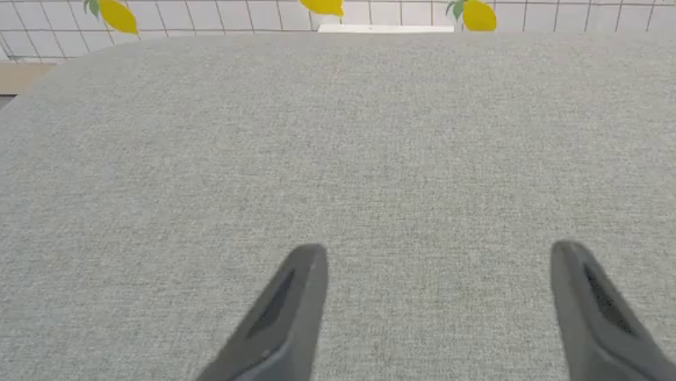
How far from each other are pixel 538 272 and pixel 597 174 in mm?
71

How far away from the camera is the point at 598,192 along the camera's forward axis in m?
0.244

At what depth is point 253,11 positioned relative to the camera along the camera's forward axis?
0.941 meters

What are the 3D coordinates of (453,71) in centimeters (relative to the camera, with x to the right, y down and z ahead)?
(7.2, -7.5, 35.2)

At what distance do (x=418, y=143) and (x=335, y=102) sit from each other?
0.065m

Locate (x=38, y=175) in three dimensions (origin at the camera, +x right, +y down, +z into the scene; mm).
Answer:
(-155, -7, 317)

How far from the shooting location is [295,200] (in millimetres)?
265

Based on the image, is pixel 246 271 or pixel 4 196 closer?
pixel 246 271

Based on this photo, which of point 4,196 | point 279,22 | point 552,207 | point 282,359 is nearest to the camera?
point 282,359

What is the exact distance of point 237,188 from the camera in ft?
0.913

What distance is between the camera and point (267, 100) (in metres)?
0.343

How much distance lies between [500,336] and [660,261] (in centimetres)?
7.6

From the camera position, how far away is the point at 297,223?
0.833 ft

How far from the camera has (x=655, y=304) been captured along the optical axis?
19.6cm

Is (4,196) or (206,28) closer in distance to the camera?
(4,196)

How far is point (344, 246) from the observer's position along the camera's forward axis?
23.9 centimetres

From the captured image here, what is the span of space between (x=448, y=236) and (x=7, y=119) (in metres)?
0.307

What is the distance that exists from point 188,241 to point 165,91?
149 mm

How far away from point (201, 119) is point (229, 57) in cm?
8.7

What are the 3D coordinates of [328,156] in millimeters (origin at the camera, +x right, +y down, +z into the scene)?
(-5, -18, 289)

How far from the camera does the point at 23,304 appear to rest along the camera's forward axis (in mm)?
242

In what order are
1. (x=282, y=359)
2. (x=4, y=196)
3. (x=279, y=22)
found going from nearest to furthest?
(x=282, y=359)
(x=4, y=196)
(x=279, y=22)

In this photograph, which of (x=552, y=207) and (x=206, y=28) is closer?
(x=552, y=207)
